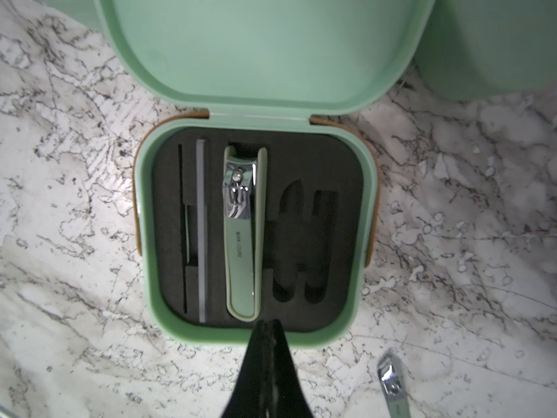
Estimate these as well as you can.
Query: Determine if the end effector, advanced 0.9 inches along its pointing direction, would still be short of the green clipper seen at (243, 232).
Result: yes
Query: In the left-right direction, how far is the grey file seen at (200, 232) from the fingers (inches)?
Result: left by 1.4 inches
Query: To get the tool pointing straight at the green clipper seen at (243, 232), which way do I go and by how much (inches)?
Result: left by 0.5 inches and up by 1.0 inches
Query: To center the gripper's aim on the grey file seen at (200, 232), which vertical direction in the camera picture?
Result: up
